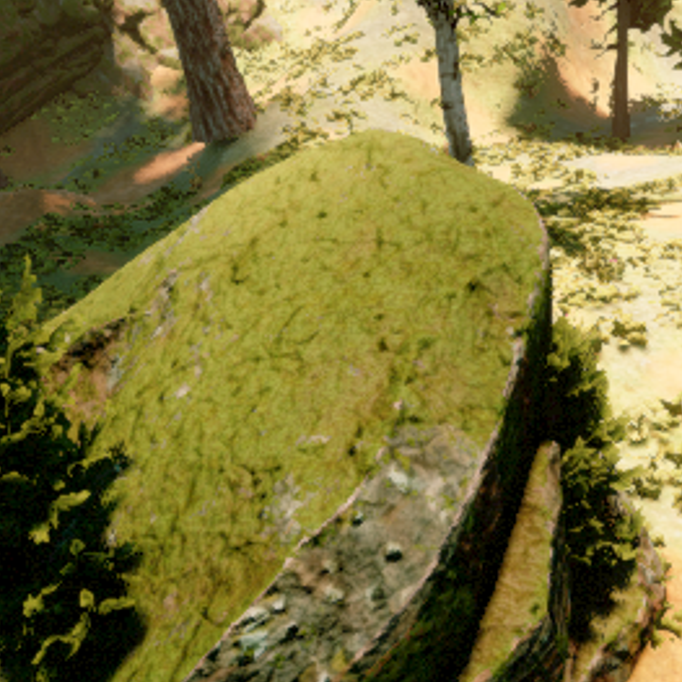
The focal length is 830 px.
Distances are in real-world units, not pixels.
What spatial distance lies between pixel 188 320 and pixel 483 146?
66.9 ft

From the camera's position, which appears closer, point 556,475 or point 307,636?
point 307,636

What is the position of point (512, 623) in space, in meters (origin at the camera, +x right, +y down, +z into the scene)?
(1.29, 2.13, 5.91)

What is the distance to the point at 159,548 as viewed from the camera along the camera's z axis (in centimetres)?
571

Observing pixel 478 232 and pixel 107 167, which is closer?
pixel 478 232

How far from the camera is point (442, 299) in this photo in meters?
6.28

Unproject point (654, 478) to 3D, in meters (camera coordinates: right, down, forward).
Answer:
(4.01, 1.79, 10.32)

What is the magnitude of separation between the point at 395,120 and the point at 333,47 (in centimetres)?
525

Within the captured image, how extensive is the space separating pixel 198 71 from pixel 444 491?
23.4m

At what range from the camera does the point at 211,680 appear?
4811mm

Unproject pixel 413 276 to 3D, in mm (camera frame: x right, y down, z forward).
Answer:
(564, -432, 6521)

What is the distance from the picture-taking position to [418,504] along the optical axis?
520cm

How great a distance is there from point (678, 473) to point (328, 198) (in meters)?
5.79

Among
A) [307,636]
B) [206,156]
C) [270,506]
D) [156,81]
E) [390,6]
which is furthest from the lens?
[156,81]

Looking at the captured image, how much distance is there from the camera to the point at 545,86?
2899 cm

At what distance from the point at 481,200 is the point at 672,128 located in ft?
73.9

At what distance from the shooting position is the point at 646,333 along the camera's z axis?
1237cm

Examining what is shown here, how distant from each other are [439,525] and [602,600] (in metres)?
3.93

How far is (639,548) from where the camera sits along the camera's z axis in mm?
8833

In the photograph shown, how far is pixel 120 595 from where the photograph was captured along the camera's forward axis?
564 cm

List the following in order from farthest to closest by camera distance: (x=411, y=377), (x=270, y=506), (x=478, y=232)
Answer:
(x=478, y=232)
(x=411, y=377)
(x=270, y=506)

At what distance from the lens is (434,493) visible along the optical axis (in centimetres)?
527

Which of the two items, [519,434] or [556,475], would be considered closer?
[519,434]
